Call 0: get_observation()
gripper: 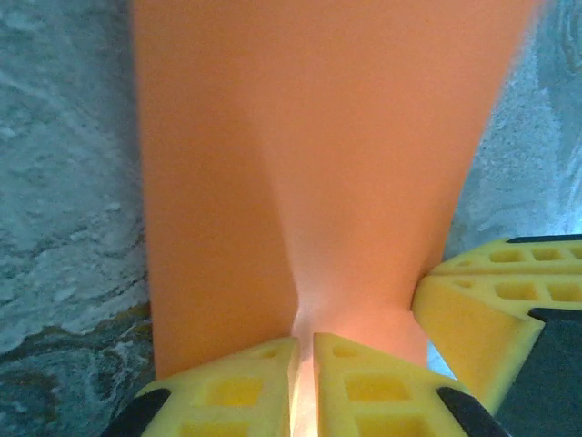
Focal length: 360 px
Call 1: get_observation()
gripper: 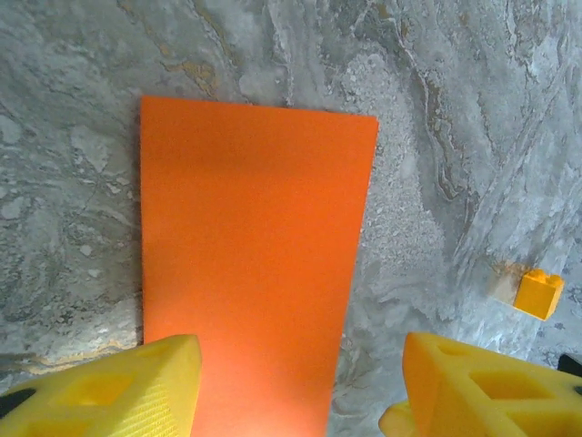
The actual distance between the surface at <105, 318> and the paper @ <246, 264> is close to 2 inches.
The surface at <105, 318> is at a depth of 4 inches.
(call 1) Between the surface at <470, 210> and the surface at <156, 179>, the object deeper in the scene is the surface at <470, 210>.
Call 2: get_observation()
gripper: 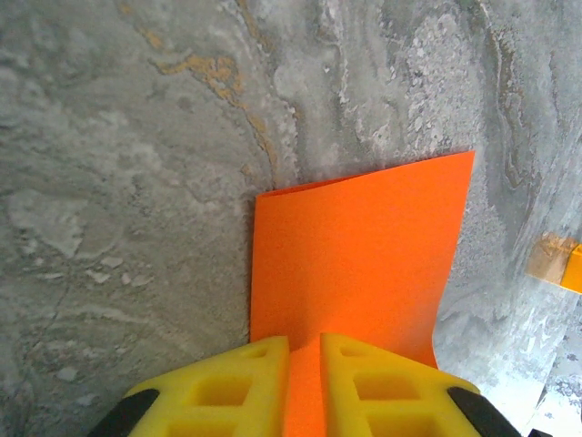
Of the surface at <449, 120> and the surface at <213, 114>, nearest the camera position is the surface at <213, 114>.
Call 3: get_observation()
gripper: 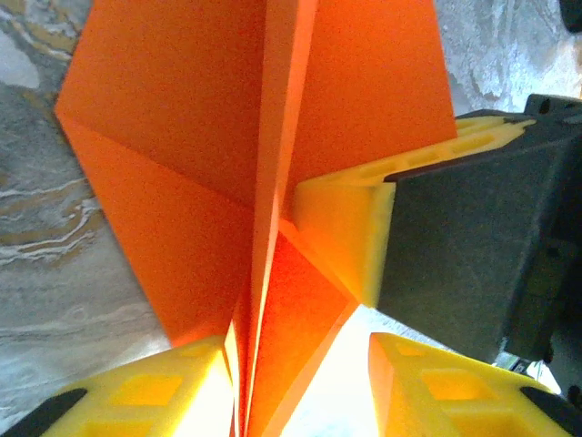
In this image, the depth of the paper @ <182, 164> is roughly 3 inches.
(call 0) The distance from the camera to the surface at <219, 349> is 3 inches.
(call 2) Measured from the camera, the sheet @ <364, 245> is 4 inches away.
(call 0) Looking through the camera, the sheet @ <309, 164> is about 3 inches away.
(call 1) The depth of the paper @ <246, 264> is 5 inches.
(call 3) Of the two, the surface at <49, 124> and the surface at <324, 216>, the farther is the surface at <324, 216>.
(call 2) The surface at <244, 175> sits 3 inches from the camera.
